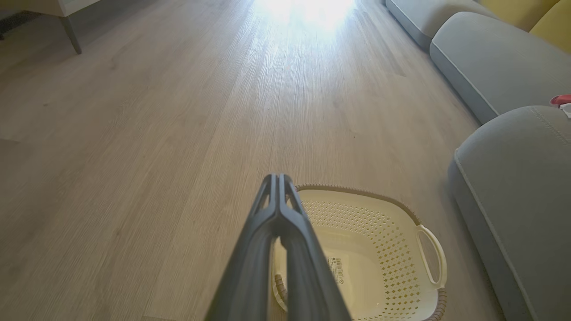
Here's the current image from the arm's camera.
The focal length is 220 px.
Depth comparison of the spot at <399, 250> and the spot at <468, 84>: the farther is the spot at <468, 84>.
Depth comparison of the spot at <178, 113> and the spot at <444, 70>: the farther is the spot at <444, 70>.
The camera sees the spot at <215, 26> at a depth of 1173 mm.
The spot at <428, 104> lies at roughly 1101 mm from the camera.
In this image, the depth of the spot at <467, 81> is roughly 1131 mm.
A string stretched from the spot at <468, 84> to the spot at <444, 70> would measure 257 mm.
